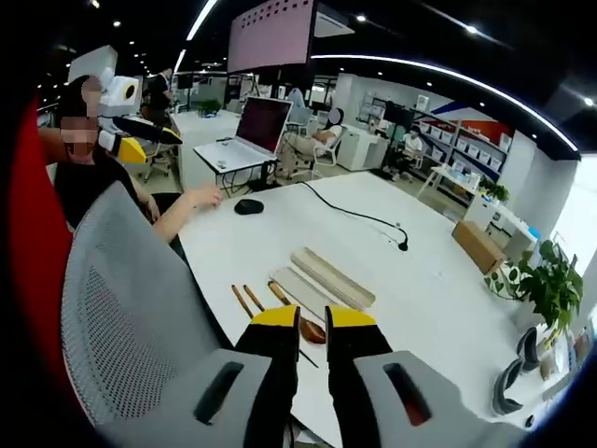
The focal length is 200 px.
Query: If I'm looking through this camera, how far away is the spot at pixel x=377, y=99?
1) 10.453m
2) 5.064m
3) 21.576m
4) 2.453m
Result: 2
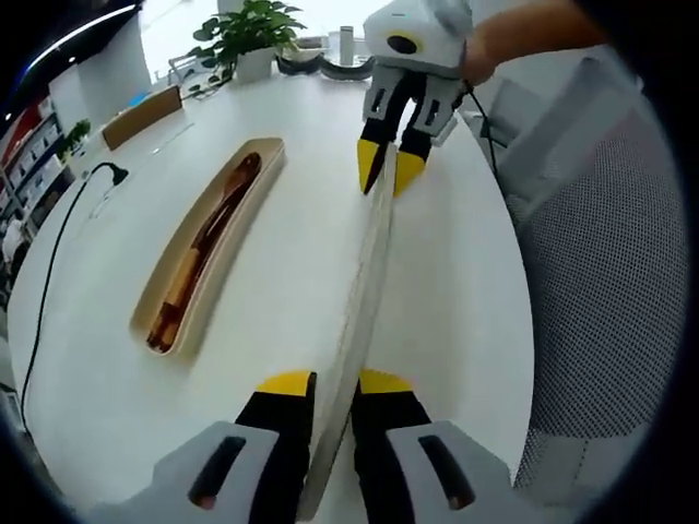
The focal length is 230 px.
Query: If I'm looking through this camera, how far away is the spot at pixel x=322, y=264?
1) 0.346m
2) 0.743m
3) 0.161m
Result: 3
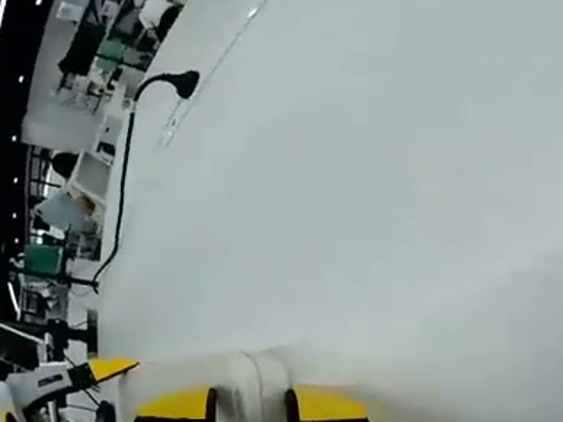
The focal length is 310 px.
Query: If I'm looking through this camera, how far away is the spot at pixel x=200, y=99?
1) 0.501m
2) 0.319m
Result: 2
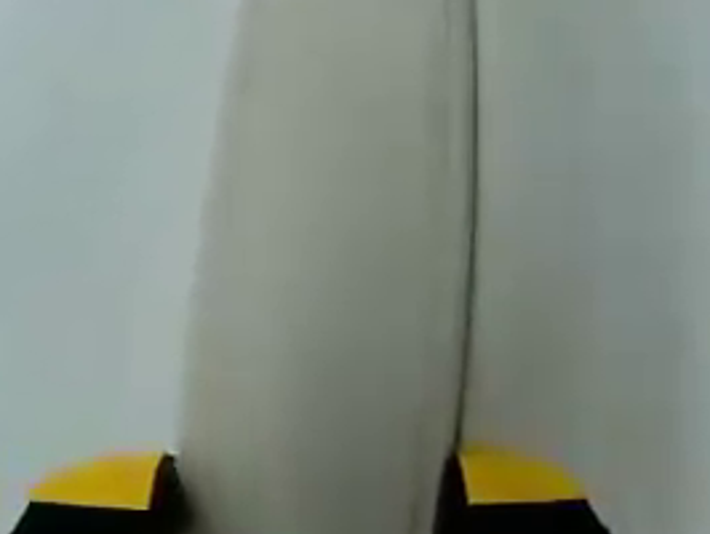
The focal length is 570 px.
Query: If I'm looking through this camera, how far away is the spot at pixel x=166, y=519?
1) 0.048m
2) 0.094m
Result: 2
